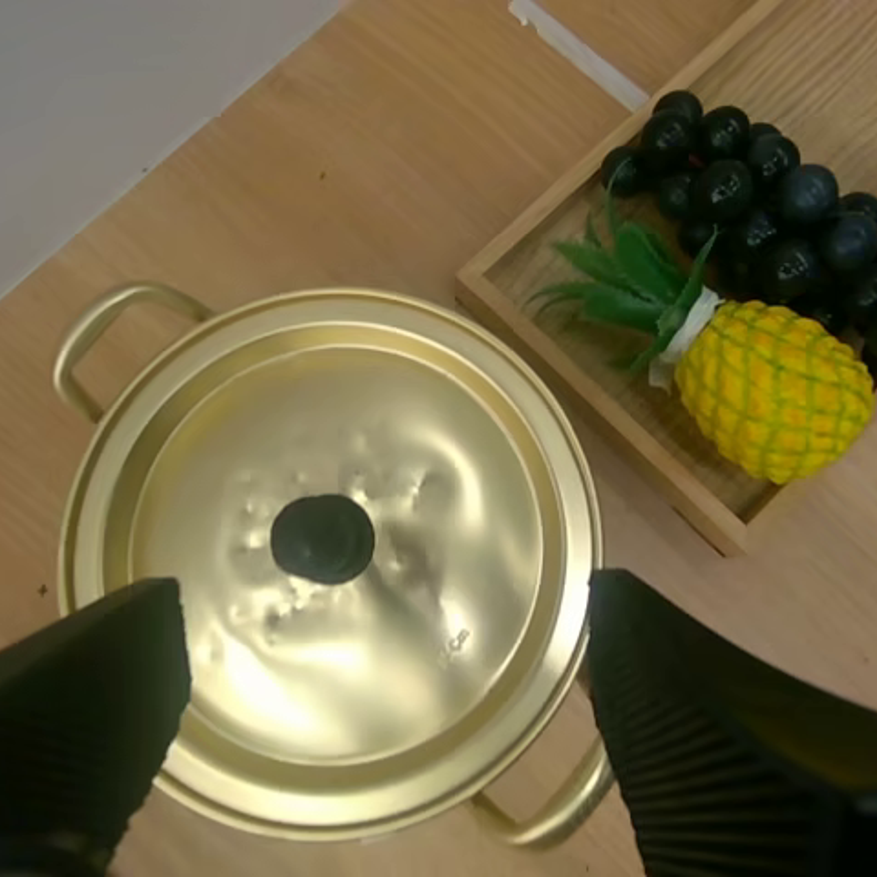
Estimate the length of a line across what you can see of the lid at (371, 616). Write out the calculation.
Physical size ≈ 17.0 cm
Endpoints: (210, 322), (469, 795)
Apparent size = √((469 - 210)² + (795 - 322)²) = 539 px
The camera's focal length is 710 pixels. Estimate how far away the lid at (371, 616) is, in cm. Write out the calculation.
Depth = focal length · physical size / apparent size = 710 · 17.0 / 539 = 22.4 cm
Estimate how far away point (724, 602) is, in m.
0.290
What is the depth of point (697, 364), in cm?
25.4
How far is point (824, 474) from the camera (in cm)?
29.9
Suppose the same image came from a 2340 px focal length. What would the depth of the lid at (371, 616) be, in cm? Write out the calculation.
Depth = focal length · physical size / apparent size = 2340 · 17.0 / 539 = 73.8 cm
